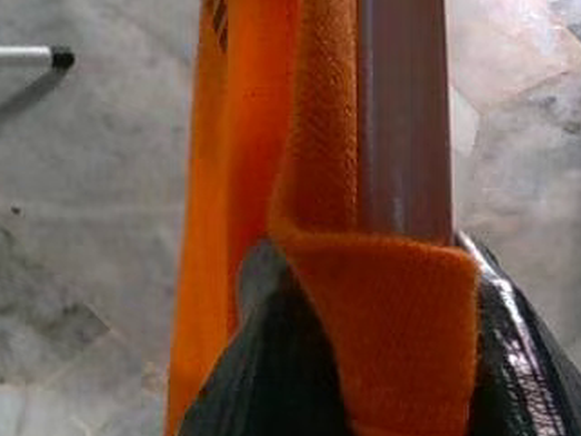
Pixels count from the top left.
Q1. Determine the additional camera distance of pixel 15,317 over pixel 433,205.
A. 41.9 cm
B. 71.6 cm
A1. B.

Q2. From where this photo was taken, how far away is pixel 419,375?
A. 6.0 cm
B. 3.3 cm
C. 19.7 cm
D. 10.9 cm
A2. A.

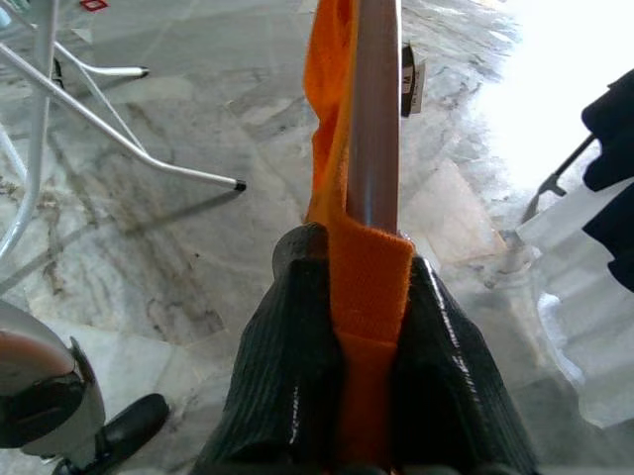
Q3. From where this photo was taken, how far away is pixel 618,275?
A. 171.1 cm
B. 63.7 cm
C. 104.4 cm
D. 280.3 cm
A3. B.

